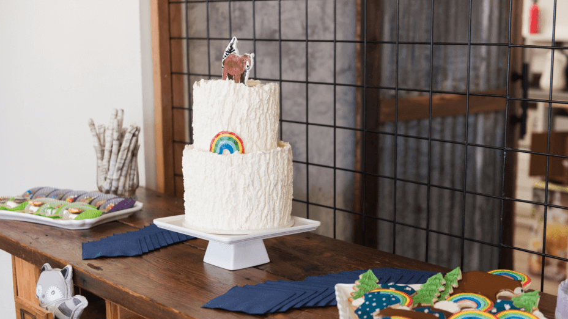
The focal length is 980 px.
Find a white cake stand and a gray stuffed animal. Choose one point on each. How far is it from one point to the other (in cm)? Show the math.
White cake stand: pixel (236, 243), depth ~ 186.6 cm
Gray stuffed animal: pixel (60, 296), depth ~ 195.4 cm
Difference in the image plane ~ 37.1 cm
Depth difference = 195.4 - 186.6 = 8.8 cm
Straight-line distance = sqrt(difference in the image plane**2 + depth difference**2) = sqrt(37.1**2 + 8.8**2) = 38.1 cm
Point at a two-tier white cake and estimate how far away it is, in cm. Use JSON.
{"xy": [236, 158], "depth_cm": 181.5}
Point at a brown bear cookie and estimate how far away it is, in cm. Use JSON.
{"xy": [486, 285], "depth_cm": 161.8}
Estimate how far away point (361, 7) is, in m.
2.557
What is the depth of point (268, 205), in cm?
186.0
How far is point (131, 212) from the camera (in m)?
2.303
